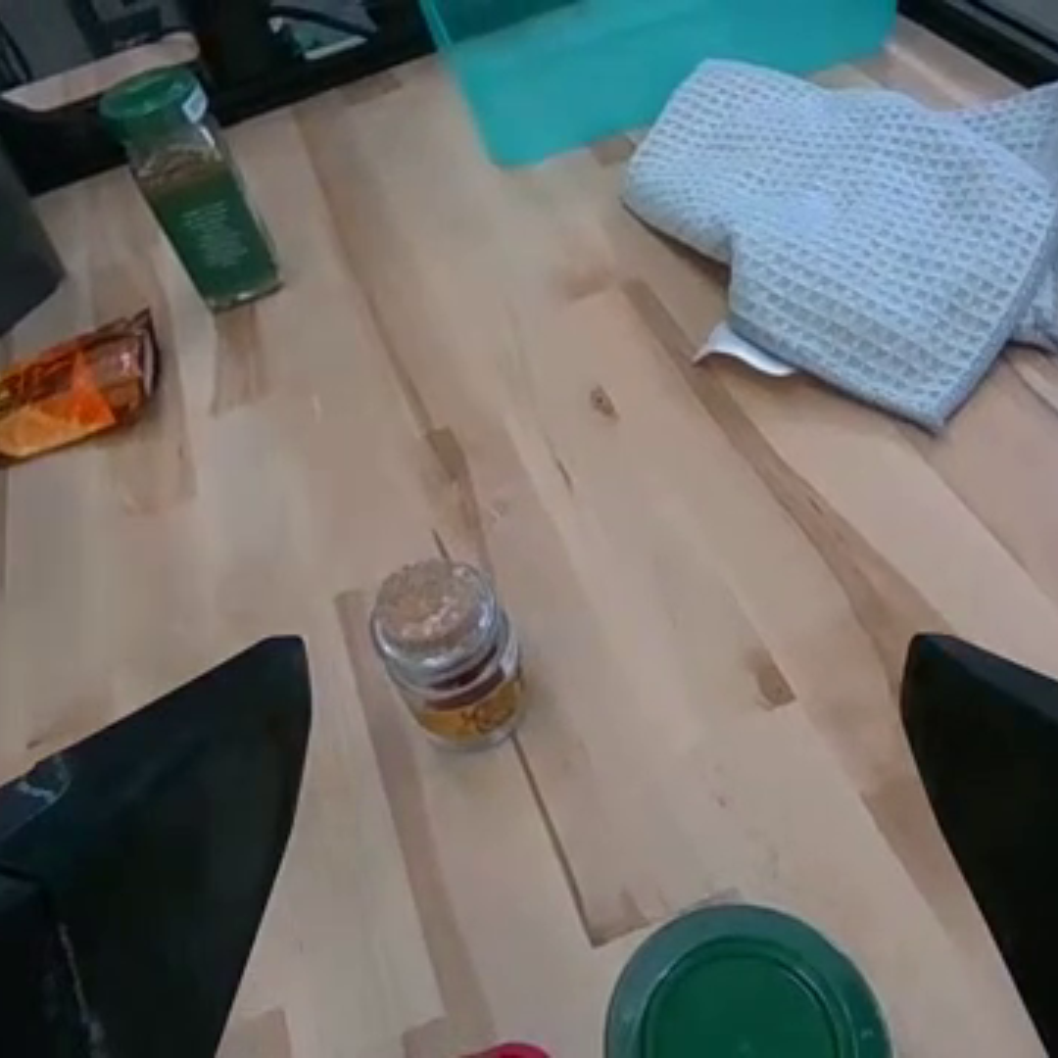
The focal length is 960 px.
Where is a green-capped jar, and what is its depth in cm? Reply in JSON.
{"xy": [154, 113], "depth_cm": 41.7}
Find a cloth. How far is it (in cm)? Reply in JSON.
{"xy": [891, 218], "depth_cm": 39.9}
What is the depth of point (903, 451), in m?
0.354
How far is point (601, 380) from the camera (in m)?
0.408
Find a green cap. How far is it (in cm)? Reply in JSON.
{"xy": [736, 988], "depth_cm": 15.4}
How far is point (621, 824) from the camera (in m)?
0.286
